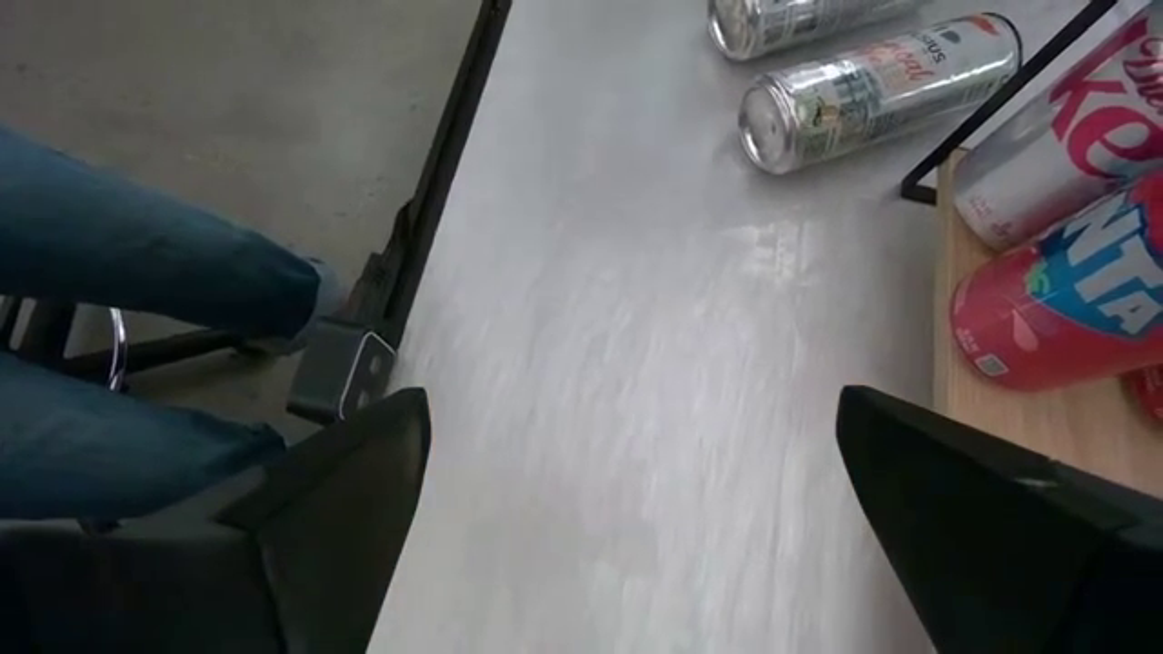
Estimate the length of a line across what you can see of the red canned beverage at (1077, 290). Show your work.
Real size ~ 6.1 cm
Edge pixels: (1046, 233), (1121, 372)
Size in the image = sqrt((1121 - 1046)**2 + (372 - 233)**2) = 158 px
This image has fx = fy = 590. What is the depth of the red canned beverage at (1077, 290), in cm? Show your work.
Depth = focal length * real size / size in the image = 590 * 6.1 / 158 = 22.8 cm
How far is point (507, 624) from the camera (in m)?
0.282
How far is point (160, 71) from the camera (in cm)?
135.1
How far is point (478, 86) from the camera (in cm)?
37.1
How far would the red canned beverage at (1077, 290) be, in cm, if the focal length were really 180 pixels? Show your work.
Depth = focal length * real size / size in the image = 180 * 6.1 / 158 = 6.9 cm
